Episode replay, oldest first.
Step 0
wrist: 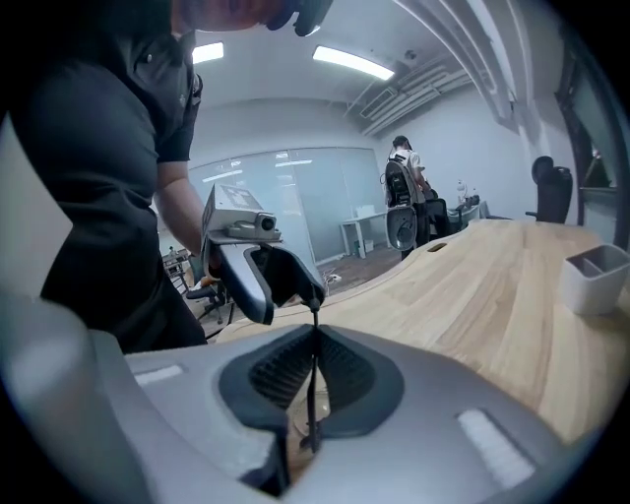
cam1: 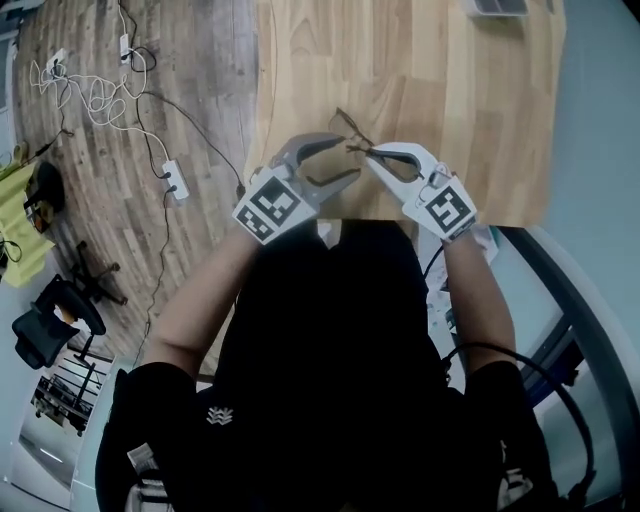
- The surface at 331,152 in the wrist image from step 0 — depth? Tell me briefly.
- Estimated at 2.93m.
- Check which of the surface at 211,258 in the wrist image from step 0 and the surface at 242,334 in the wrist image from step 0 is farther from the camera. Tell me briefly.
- The surface at 242,334 in the wrist image from step 0.
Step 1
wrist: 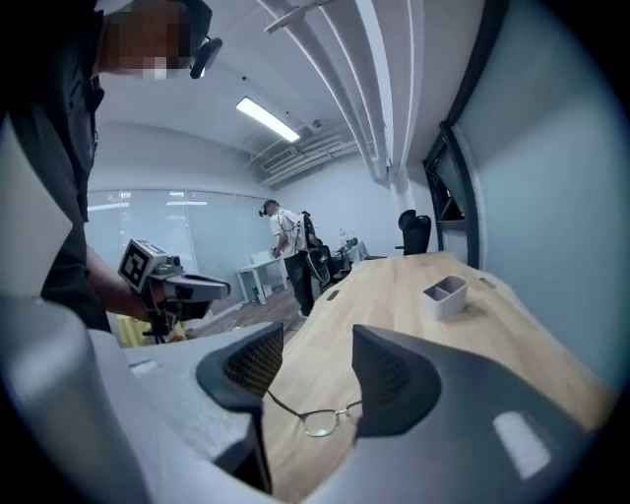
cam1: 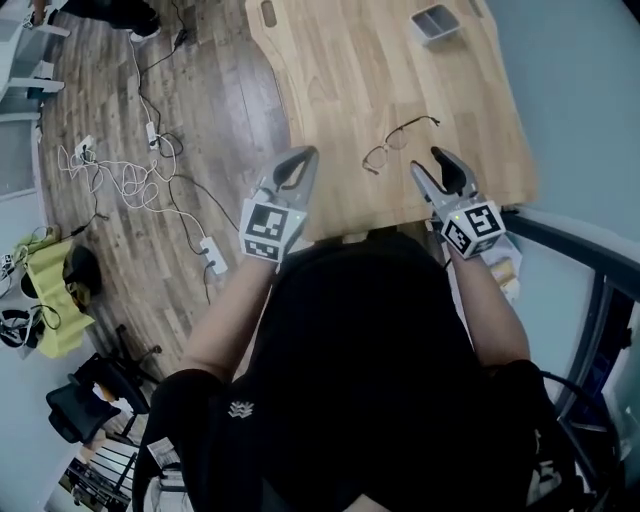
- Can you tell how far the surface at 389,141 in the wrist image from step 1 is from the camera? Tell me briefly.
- About 1.66m from the camera.
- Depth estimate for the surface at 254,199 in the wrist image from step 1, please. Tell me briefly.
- I'd say 3.59m.
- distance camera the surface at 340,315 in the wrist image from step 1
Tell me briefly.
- Somewhere near 0.51m.
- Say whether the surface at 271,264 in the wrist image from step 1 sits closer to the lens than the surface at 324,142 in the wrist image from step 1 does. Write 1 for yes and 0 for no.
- 0
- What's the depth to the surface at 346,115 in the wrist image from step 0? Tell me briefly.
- Somewhere near 2.89m.
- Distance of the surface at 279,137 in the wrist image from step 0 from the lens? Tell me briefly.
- Somewhere near 2.51m.
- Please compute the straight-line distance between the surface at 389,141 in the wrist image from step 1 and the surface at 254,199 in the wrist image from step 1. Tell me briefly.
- Close to 3.26m.
